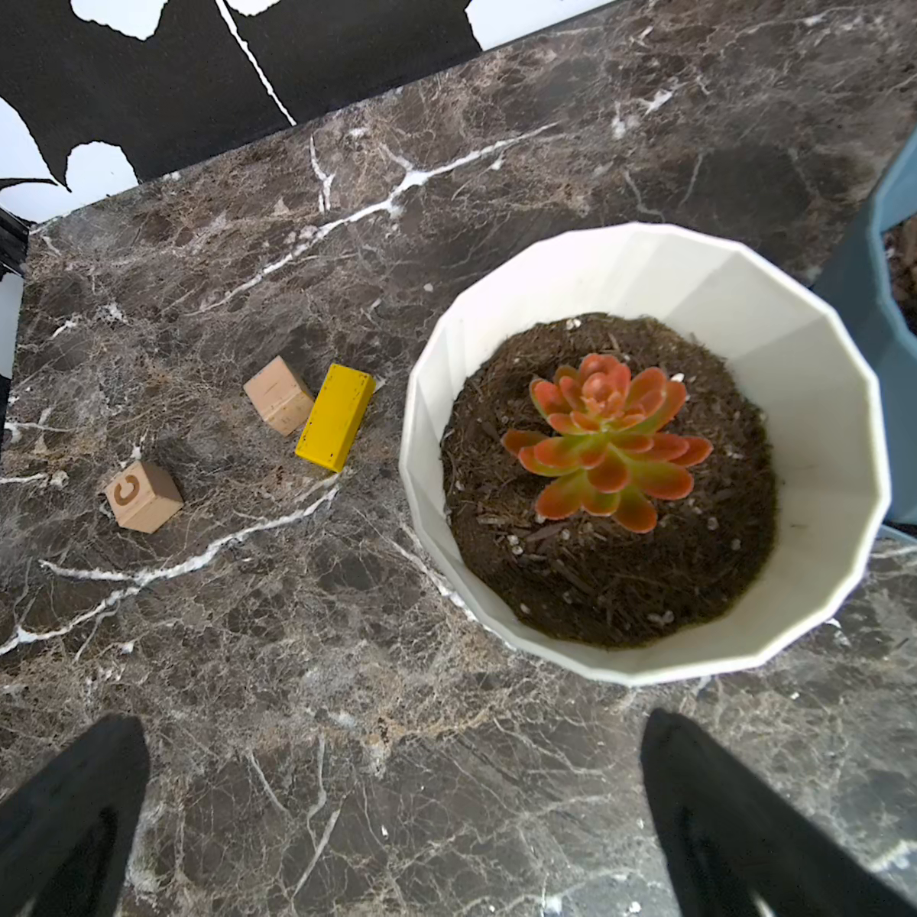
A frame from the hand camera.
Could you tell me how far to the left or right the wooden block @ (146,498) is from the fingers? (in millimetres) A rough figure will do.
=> 150 mm left.
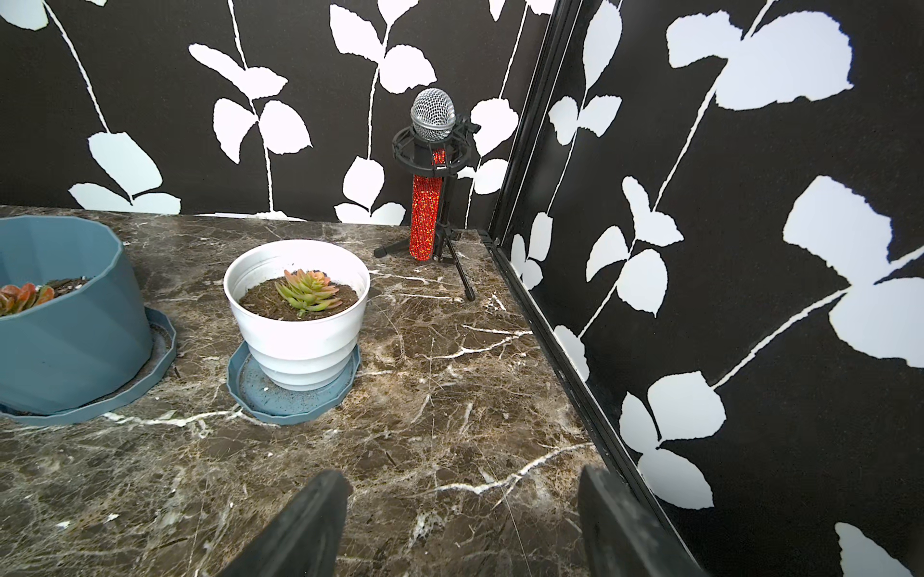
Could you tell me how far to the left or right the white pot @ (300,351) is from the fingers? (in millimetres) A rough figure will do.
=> 148 mm left.
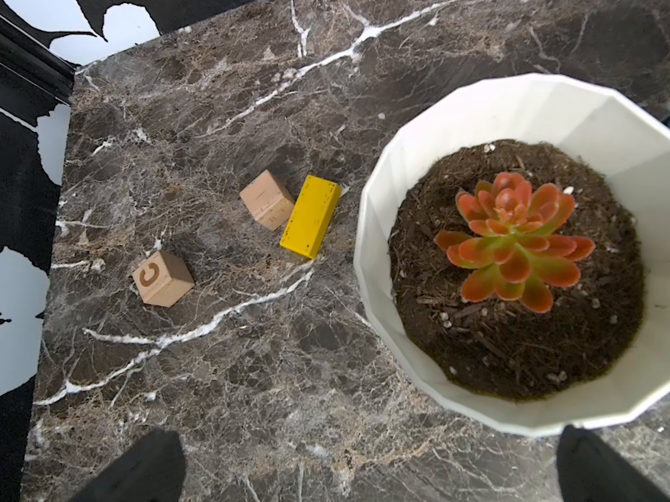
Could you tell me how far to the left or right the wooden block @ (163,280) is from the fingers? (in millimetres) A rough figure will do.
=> 162 mm left.
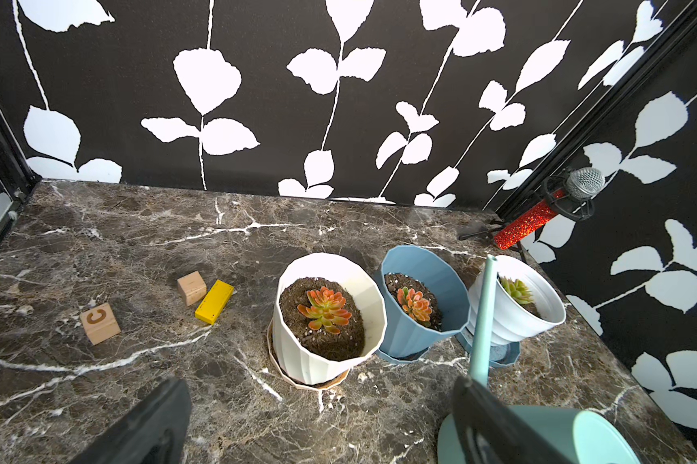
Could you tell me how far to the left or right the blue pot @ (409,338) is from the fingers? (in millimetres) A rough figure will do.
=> 119 mm right.
